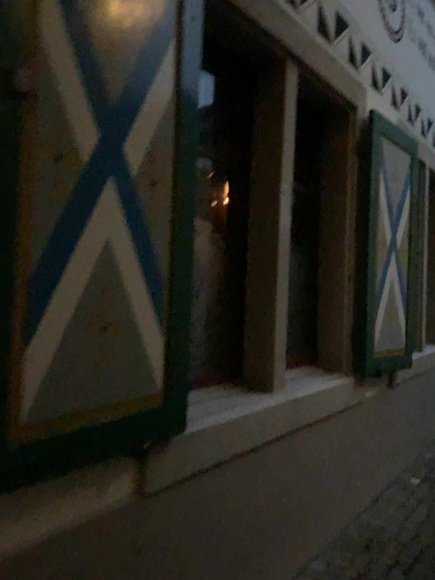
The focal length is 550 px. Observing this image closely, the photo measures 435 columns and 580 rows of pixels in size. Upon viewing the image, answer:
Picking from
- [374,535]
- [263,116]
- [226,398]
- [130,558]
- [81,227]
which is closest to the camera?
[81,227]

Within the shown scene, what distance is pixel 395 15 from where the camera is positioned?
3850 millimetres

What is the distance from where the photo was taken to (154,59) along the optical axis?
159 centimetres

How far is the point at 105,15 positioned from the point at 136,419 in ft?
3.57

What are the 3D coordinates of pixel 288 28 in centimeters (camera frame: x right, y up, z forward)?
(32, 117, 244)

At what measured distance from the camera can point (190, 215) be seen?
1.77 metres

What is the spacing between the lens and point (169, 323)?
5.60 feet

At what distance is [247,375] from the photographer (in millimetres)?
2488

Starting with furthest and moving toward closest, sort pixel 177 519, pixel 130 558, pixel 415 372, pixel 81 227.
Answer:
pixel 415 372 > pixel 177 519 > pixel 130 558 > pixel 81 227

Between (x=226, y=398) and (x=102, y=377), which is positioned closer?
(x=102, y=377)

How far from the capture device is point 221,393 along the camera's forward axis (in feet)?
7.71

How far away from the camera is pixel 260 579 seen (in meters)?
2.30

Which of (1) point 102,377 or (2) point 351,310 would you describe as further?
(2) point 351,310

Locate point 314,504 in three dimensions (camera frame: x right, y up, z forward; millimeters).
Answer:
(479, -1055, 2729)

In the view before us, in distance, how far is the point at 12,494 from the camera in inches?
52.4

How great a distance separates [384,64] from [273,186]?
1.79 metres

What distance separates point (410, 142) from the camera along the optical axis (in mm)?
3676

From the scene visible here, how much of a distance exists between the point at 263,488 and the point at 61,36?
1826 millimetres

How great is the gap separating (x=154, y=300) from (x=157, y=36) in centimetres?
77

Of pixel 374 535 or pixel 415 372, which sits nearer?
pixel 374 535

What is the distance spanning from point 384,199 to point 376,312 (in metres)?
0.69

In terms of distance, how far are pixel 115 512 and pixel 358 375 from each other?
6.31 ft

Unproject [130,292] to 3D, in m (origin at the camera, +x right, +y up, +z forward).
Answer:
(-0.24, -0.01, 1.54)
